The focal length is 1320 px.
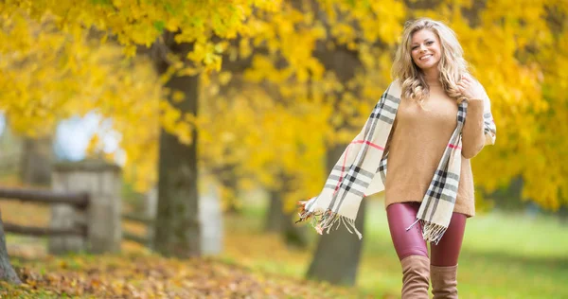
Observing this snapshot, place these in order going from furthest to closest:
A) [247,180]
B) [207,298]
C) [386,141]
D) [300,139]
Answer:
[247,180], [300,139], [207,298], [386,141]

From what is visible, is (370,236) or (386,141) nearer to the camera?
(386,141)

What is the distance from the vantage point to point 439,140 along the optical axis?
284 inches

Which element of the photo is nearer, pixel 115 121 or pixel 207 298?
pixel 207 298

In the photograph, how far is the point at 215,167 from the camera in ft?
105

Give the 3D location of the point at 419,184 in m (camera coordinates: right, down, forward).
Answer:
(0.74, 0.19, 7.20)

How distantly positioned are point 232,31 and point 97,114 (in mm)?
5406

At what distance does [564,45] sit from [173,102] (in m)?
4.66

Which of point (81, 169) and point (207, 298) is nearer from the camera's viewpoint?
point (207, 298)

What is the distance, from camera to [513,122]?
14.0 m

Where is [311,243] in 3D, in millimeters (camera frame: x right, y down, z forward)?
(814, 2745, 38406)

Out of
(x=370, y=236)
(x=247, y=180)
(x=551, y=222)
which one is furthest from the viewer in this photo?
(x=551, y=222)

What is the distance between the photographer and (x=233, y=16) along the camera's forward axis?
8.80 m

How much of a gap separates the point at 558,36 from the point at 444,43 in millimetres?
8562

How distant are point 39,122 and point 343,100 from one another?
3901mm

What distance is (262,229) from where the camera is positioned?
4266cm

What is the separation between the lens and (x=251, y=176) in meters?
34.2

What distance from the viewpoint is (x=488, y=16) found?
13.5 m

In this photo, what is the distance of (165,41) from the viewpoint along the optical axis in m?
14.4

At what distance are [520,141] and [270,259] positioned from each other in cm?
1512

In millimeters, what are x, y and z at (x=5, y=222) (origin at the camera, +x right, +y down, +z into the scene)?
(-3457, 910, 16344)

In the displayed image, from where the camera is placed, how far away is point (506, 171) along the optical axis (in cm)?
1841

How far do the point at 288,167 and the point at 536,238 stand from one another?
116 feet
